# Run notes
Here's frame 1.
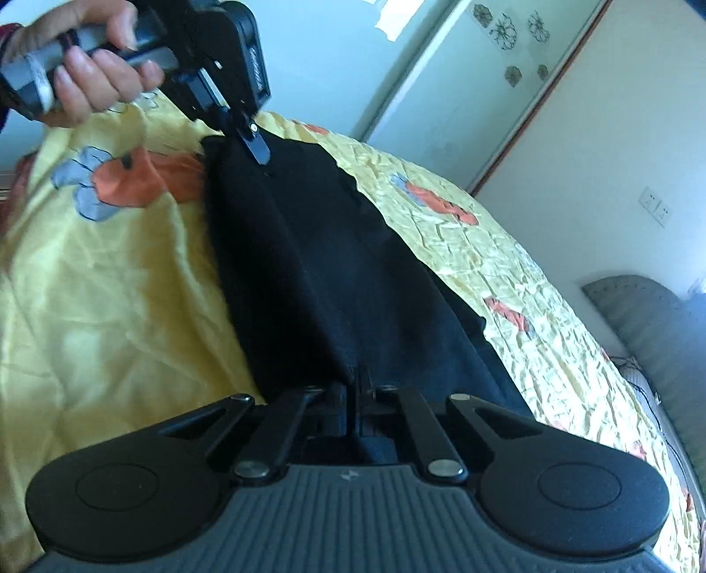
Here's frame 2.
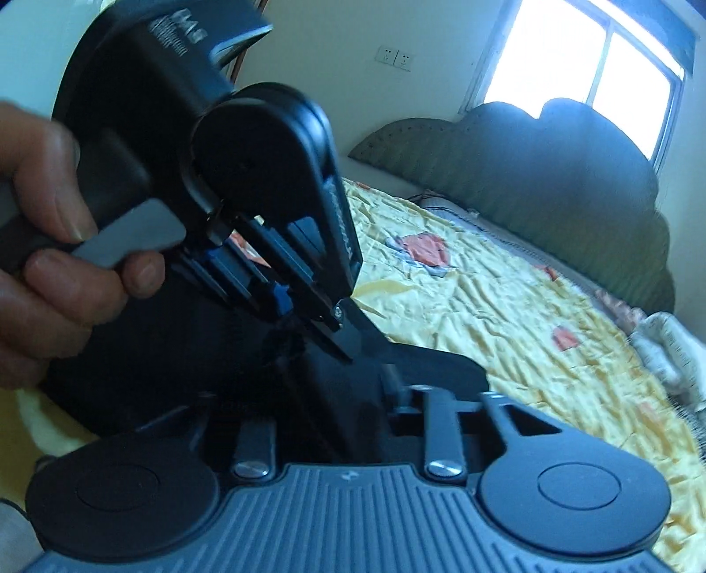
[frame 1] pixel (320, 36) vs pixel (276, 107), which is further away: pixel (276, 107)
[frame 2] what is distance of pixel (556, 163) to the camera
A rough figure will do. 1.21 meters
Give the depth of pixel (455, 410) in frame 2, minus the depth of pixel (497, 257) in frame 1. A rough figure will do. -0.51 meters
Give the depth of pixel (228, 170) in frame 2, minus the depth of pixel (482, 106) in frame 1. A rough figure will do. -1.02 meters
